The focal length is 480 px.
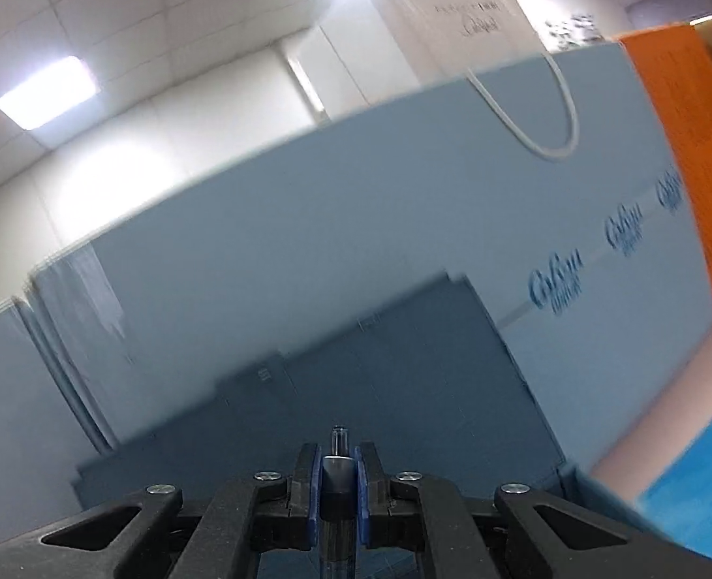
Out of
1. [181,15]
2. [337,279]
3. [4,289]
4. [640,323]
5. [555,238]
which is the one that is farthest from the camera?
[4,289]

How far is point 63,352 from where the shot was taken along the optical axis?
187mm

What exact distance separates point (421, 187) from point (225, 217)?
103 mm

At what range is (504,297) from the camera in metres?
0.27

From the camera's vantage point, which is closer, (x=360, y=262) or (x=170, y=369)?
(x=170, y=369)

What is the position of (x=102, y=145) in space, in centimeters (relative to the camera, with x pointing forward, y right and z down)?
(342.3, -200.1, -120.0)

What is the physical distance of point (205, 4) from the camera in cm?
267.3

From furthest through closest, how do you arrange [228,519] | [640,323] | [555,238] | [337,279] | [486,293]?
[640,323] → [555,238] → [486,293] → [337,279] → [228,519]

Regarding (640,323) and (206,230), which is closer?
(206,230)

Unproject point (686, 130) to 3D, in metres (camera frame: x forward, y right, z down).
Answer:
(0.404, 0.345, -0.175)

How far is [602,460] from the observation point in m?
0.30

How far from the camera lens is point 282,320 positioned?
221mm

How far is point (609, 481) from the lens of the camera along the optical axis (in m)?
0.28

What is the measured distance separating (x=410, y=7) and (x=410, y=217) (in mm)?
146

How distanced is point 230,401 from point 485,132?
0.671ft

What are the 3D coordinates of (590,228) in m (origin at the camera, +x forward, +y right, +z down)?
(0.299, 0.157, -0.044)

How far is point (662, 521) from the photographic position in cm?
22.0

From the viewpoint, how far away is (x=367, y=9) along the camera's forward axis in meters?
0.28

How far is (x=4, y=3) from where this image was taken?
1.51 meters

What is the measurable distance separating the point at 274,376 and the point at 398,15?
232 mm

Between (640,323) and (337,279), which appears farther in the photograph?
(640,323)

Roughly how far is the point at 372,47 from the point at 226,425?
0.24 m

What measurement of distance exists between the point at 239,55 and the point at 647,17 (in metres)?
5.02
